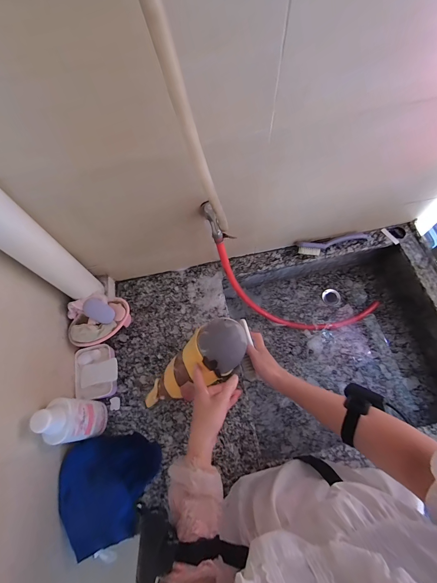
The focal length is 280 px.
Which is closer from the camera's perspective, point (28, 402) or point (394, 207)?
point (28, 402)

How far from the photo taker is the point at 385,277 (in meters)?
0.942

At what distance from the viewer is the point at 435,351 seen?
2.666ft

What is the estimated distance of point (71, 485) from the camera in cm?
53.3

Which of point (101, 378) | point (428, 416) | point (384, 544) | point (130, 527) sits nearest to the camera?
point (384, 544)

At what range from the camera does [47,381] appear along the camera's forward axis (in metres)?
0.611

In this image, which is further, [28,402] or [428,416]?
[428,416]

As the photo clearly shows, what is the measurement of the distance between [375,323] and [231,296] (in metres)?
0.471

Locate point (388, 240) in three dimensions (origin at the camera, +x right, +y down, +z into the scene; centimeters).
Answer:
(51.3, -15.5, 83.2)

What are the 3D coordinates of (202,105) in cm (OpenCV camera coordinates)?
(-2.5, -28.9, 42.8)

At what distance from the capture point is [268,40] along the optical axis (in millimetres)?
351

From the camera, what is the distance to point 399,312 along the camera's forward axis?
0.903 meters

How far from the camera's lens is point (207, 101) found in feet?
1.392

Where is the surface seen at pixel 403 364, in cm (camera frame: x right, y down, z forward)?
(56.2, 22.1, 83.8)

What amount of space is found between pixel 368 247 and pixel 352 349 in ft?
1.033

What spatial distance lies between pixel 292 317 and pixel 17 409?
0.747 m

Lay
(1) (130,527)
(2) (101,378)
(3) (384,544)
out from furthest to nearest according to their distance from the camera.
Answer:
(2) (101,378), (1) (130,527), (3) (384,544)

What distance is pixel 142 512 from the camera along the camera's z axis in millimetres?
575

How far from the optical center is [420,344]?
877mm

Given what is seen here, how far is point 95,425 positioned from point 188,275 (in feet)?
1.428

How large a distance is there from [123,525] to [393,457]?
1.661 ft

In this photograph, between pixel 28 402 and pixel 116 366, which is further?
pixel 116 366

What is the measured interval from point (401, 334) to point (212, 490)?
761 millimetres
